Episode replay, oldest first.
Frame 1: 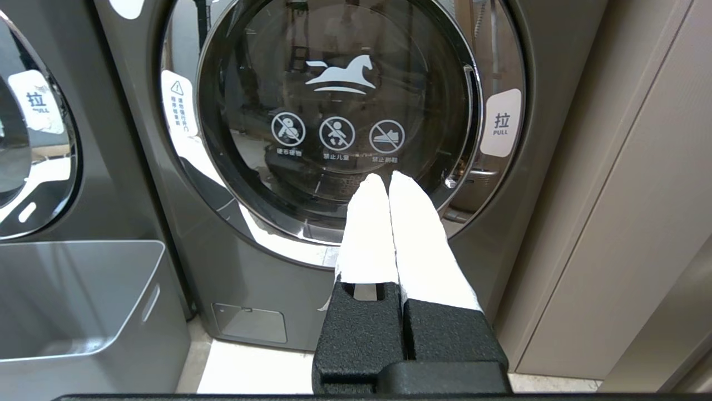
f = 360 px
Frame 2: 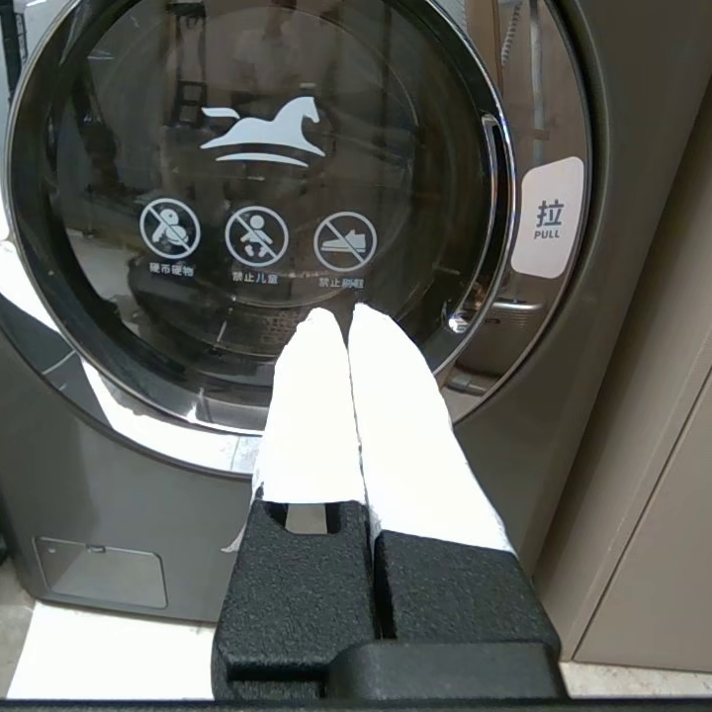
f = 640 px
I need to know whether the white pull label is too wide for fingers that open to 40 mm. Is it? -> Yes
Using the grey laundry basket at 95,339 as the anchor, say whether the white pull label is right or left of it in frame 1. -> Right
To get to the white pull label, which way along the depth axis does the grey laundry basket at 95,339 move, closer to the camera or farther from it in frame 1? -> Closer
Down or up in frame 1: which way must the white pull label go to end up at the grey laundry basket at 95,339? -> Down
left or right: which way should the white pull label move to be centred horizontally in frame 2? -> Left
